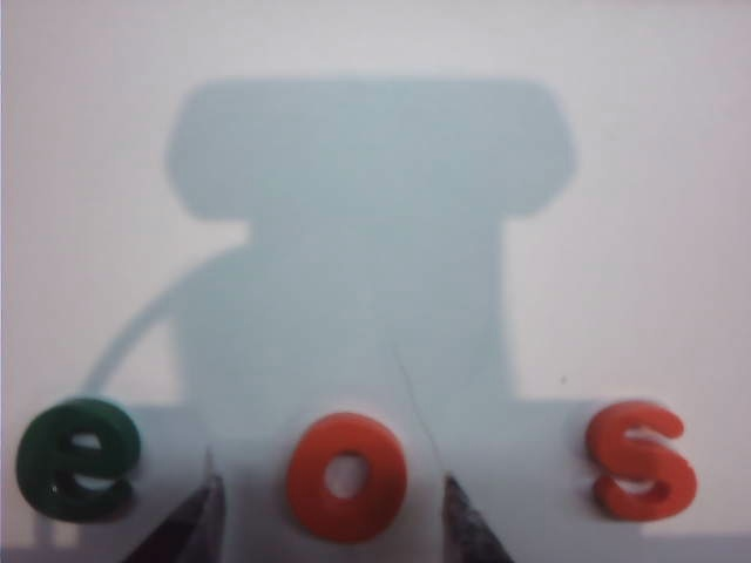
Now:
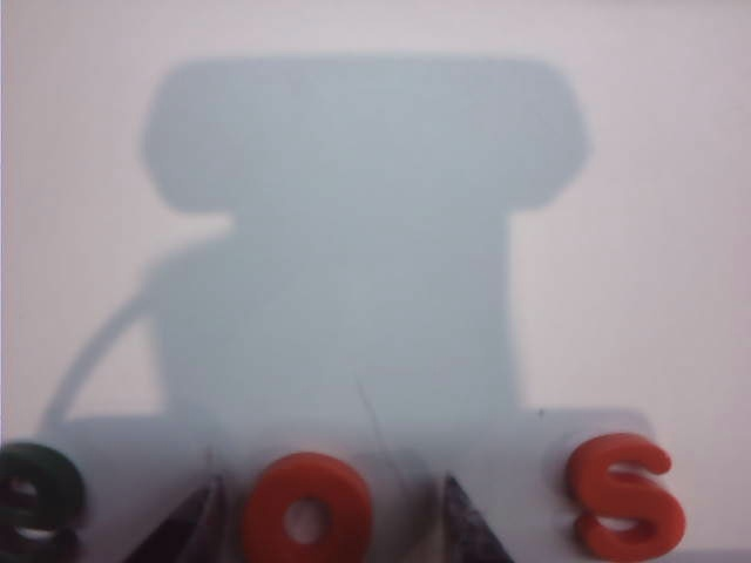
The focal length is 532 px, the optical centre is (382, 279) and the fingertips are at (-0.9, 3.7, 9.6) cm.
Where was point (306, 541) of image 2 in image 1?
[345, 495]
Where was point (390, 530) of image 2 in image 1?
[423, 484]
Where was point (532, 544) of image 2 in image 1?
[552, 507]
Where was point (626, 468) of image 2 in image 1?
[641, 433]
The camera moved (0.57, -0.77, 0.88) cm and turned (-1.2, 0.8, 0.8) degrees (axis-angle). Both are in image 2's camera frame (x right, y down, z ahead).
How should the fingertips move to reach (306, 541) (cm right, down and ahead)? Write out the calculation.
Same point in image 1: (345, 495)
Lens distortion: small
Without the rotation = (345, 495) rotated by (1.2, -0.8, -0.8) degrees = (341, 483)
Shift in y = 483 - 541 = -58 px
Pixels from centre = 483 - 279 = 204 px
Depth = (focal length * move down - pixels from centre * move ahead) / shift = (532 * (-0.77) - 204 * 0.88) / (-58) = (-409.64 - 179.52) / (-58) = -589.16 / (-58) = 10.2 cm
Right of the camera = (x - centre x) * depth / focal length = (306 - 382) * 10.2 / 532 = -1.5 cm
Down from the camera = (y - centre y) * depth / focal length = (541 - 279) * 10.2 / 532 = 5.0 cm
Offset = (right, down, depth) - fingertips = (-1.5, 5.0, 10.2) - (-0.9, 3.7, 9.6) = (-0.6, 1.3, 0.6) cm
Between the fingers? maybe
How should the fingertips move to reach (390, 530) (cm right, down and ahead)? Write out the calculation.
Same point in image 1: (423, 484)
Lens distortion: small
Without the rotation = (423, 484) rotated by (1.2, -0.8, -0.8) degrees = (418, 471)
Shift in y = 471 - 530 = -59 px
Pixels from centre = 471 - 279 = 192 px
Depth = (focal length * move down - pixels from centre * move ahead) / shift = (532 * (-0.77) - 192 * 0.88) / (-59) = (-409.64 - 168.96) / (-59) = -578.6 / (-59) = 9.8 cm
Right of the camera = (x - centre x) * depth / focal length = (390 - 382) * 9.8 / 532 = 0.1 cm
Down from the camera = (y - centre y) * depth / focal length = (530 - 279) * 9.8 / 532 = 4.6 cm
Offset = (right, down, depth) - fingertips = (0.1, 4.6, 9.8) - (-0.9, 3.7, 9.6) = (1.0, 0.9, 0.2) cm
Between the fingers? yes
